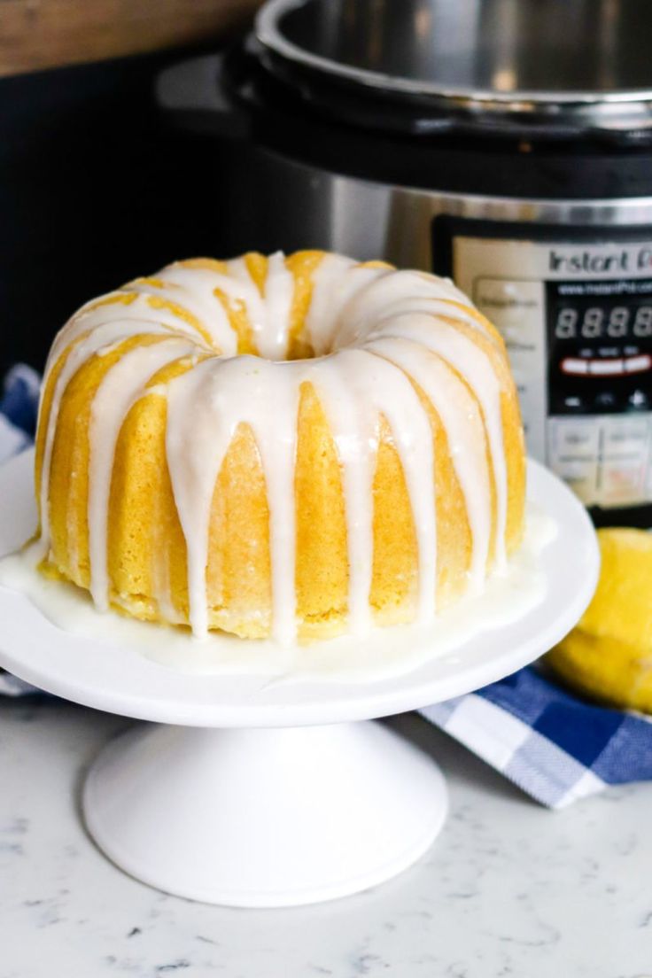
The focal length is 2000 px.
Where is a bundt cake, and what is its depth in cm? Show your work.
Position in the image: (277, 447)
Edge pixels: (39, 451), (520, 443)
Span in pixels = √((520 − 39)² + (451 − 443)²) = 481 px
Real span ≈ 18.0 cm
Distance = focal length × real span ÷ span in pixels = 2000 × 18.0 ÷ 481 = 74.8 cm
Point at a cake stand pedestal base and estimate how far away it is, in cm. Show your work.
Position in the image: (265, 809)
Edge pixels: (86, 809), (444, 809)
Span in pixels = 444 − 86 = 358 px
Real span ≈ 14.2 cm
Distance = focal length × real span ÷ span in pixels = 2000 × 14.2 ÷ 358 = 79.3 cm
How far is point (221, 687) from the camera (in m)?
0.717
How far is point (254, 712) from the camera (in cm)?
70.2
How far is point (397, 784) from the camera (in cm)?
81.6
